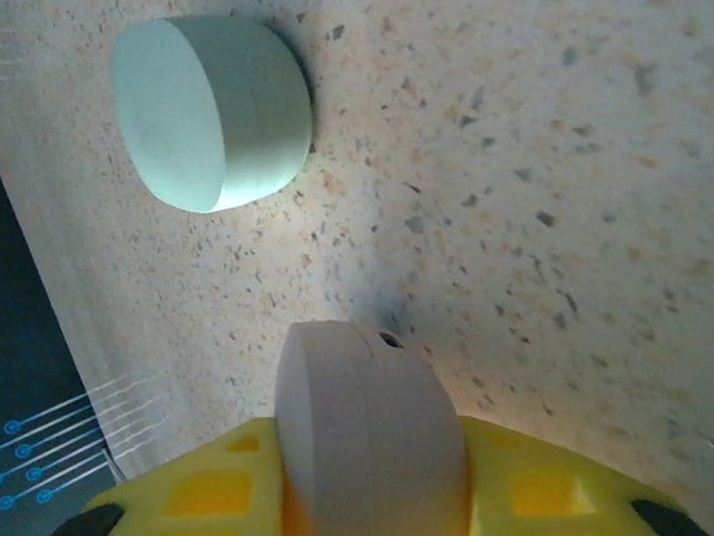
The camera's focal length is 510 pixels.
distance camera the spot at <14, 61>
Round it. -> 32 cm.
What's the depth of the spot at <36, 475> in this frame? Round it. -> 69 cm.
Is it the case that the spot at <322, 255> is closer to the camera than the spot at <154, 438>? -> Yes.
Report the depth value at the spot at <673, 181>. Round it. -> 6 cm.
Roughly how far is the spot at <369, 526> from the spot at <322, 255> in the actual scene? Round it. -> 7 cm.
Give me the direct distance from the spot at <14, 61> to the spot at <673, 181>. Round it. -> 39 cm.
